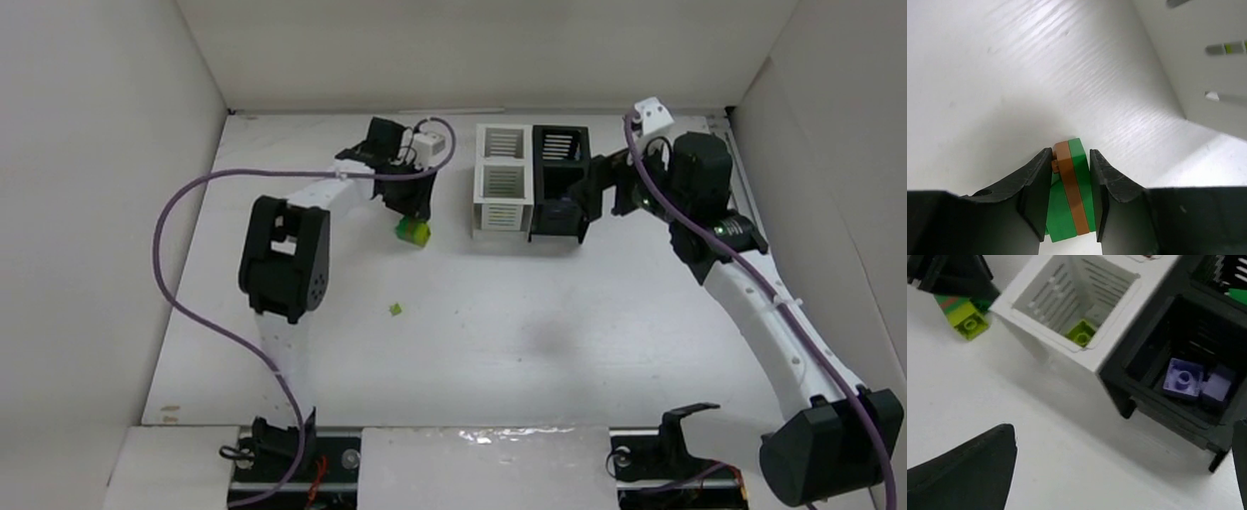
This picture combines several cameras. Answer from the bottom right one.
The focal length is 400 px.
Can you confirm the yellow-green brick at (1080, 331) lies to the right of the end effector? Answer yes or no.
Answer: No
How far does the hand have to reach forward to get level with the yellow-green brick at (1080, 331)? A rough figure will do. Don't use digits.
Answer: Nine inches
